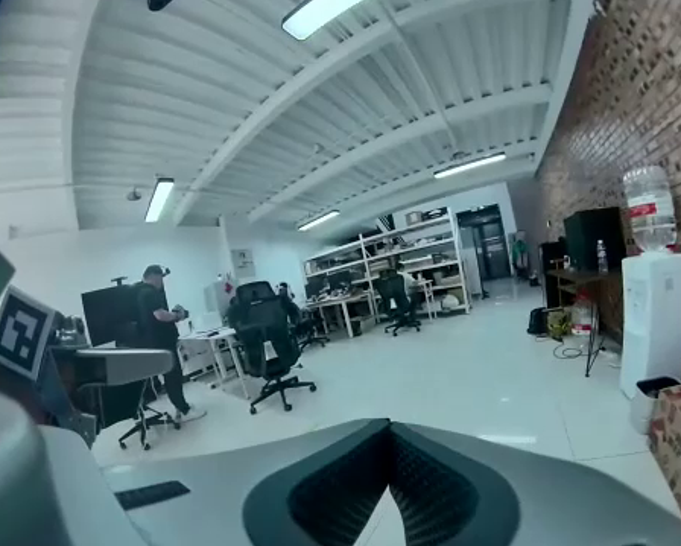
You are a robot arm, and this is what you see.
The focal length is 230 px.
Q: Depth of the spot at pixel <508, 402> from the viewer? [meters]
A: It's 1.12 m away.
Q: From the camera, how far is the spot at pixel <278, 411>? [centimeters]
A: Roughly 193 cm from the viewpoint.
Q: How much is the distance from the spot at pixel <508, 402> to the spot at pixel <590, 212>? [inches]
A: That's roughly 65 in.
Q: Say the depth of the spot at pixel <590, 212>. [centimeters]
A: The spot at pixel <590, 212> sits about 117 cm away.
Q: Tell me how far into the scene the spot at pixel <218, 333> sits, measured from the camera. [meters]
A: About 2.65 m from the camera.
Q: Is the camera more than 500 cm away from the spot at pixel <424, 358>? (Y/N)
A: N.
